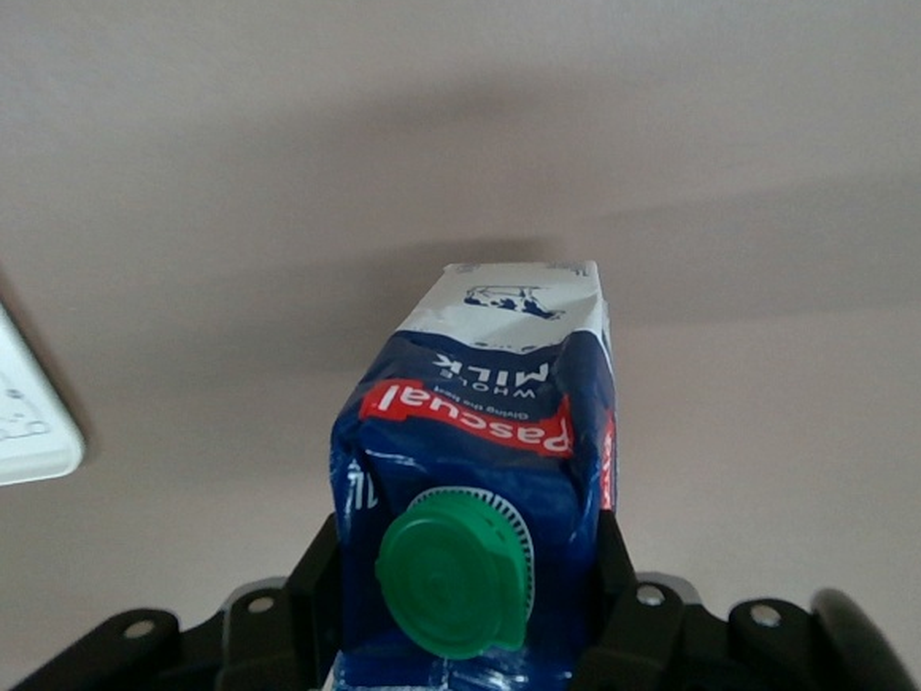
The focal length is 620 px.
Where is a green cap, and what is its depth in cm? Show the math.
Position in the image: (453, 572)
Endpoints: (454, 493), (454, 658)
Size in pixels = 658 − 493 = 165 px
Actual size ≈ 3.4 cm
Depth = focal length × actual size ÷ size in pixels = 620 × 3.4 ÷ 165 = 12.8 cm
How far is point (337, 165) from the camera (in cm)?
38.4
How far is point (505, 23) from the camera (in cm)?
34.2
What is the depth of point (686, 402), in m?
0.435
